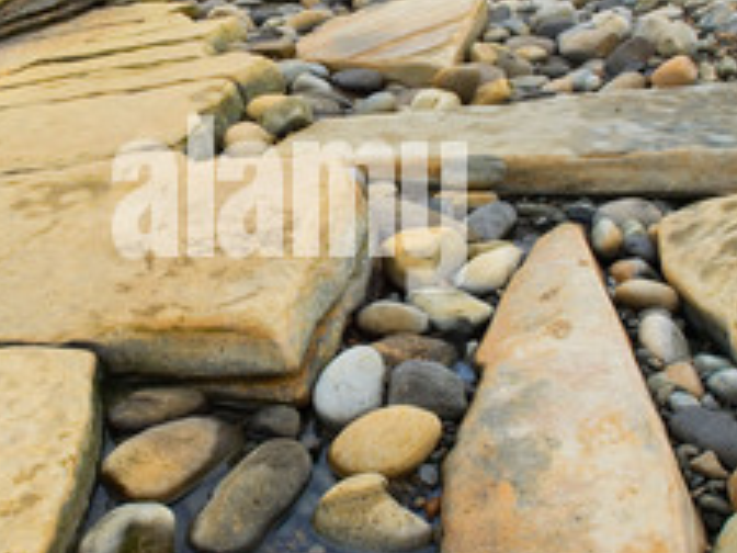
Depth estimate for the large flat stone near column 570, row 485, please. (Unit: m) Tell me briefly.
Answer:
The camera is separated from the large flat stone near column 570, row 485 by 1.50 metres.
